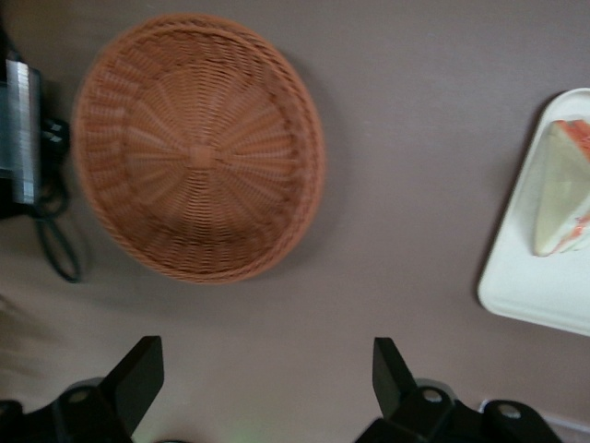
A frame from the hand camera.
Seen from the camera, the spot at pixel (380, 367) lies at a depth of 13.4cm.
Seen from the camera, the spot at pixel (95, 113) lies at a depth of 41.0cm.
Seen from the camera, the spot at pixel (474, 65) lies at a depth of 38.4cm.
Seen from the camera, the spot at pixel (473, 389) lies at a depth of 48.4cm.
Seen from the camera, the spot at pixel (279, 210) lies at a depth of 43.7cm.
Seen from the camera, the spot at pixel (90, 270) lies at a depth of 51.9cm.
